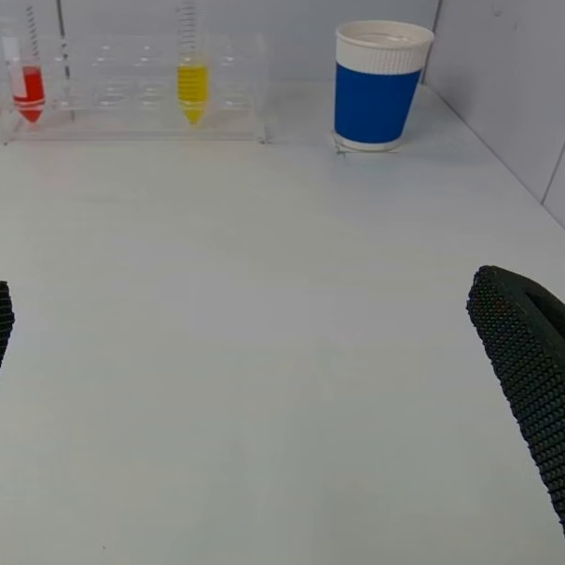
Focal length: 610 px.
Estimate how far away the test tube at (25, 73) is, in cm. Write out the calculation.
True span: about 8.4 cm
Opposite edges: (18, 22), (33, 122)
Span in the image = sqrt((33 - 18)^2 + (122 - 22)^2) = 101 px
Distance from the camera = focal length * true span / span in the image = 610 * 8.4 / 101 = 50.7 cm
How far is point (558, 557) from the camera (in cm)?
22.5
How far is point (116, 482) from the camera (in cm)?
25.5
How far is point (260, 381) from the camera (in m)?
0.301
